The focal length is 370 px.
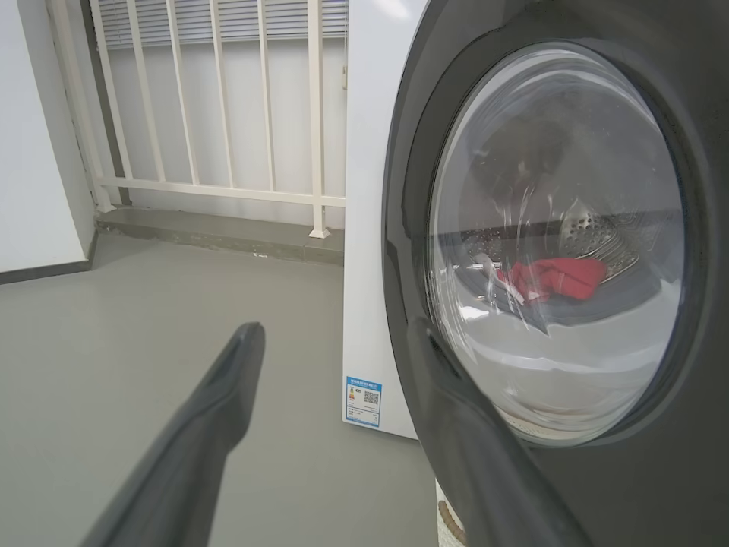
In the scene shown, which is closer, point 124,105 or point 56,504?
point 56,504

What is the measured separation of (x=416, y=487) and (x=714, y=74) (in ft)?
2.07

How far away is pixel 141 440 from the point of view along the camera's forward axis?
0.65m

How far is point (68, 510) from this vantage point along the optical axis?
532 mm

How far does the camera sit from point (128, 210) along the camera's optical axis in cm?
152.8

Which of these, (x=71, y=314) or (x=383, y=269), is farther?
(x=71, y=314)

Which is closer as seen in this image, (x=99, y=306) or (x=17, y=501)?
(x=17, y=501)

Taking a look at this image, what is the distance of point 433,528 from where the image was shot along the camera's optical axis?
0.55m

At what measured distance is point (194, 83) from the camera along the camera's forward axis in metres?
1.17

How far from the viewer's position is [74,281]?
1145 mm

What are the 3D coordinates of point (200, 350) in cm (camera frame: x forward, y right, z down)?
(88.0, -39.2, 18.4)

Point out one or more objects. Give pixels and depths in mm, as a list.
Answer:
- small blue label [363, 399]: 653 mm
- white railing [225, 114]: 1168 mm

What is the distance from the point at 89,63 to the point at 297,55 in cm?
80.2

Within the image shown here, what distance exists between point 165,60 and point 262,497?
1294mm

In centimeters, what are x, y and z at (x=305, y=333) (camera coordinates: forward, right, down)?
(95.9, -15.2, 15.4)

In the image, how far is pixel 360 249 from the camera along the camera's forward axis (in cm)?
52.3

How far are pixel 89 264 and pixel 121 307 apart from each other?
1.260 ft

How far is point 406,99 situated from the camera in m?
0.40
